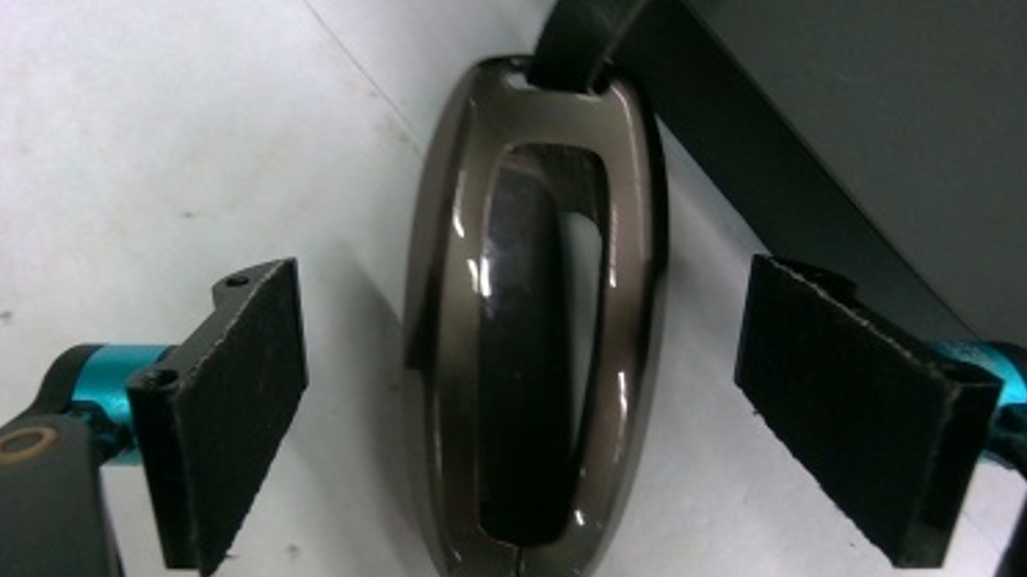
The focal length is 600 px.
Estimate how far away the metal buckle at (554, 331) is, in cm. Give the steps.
Real size ~ 3.9 cm
Edge pixels: (406, 317), (656, 342)
Apparent size = sqrt((656 - 406)**2 + (342 - 317)**2) = 251 px
Distance = focal length * real size / apparent size = 600 * 3.9 / 251 = 9.3 cm
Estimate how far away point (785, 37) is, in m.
0.116
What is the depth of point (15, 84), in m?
0.114
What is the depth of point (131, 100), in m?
0.114
